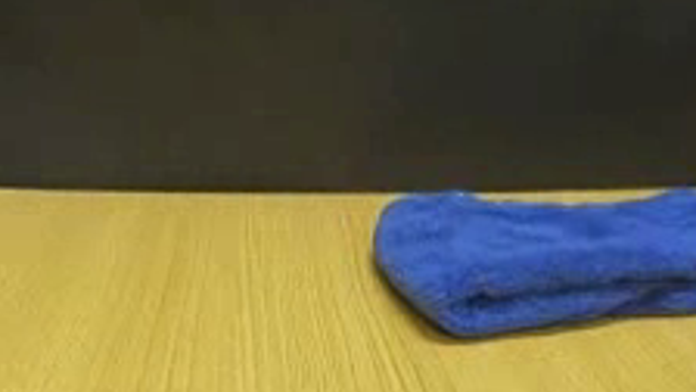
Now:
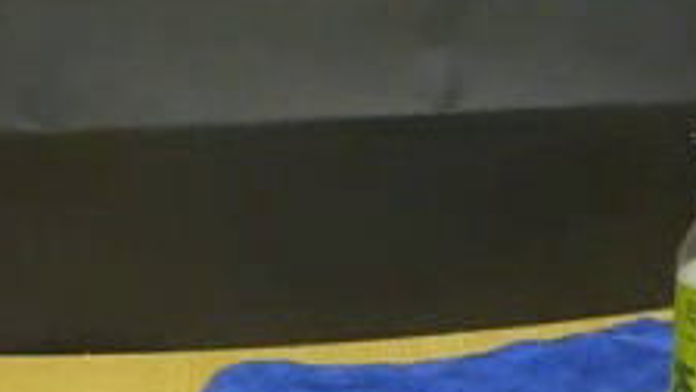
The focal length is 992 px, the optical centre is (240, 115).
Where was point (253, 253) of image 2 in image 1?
[413, 98]
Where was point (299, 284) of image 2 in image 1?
[455, 132]
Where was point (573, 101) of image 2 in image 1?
out of view
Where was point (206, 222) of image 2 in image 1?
[371, 65]
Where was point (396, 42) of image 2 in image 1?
out of view
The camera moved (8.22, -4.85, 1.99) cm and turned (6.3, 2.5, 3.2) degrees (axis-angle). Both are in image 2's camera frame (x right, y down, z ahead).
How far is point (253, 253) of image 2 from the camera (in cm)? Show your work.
Match in image 1: (413, 98)
Lens distortion: too large to triangulate
Estimated depth ~ 65.5 cm
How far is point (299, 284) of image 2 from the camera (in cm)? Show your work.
Match in image 1: (455, 132)
Lens distortion: too large to triangulate
Estimated depth ~ 65.7 cm
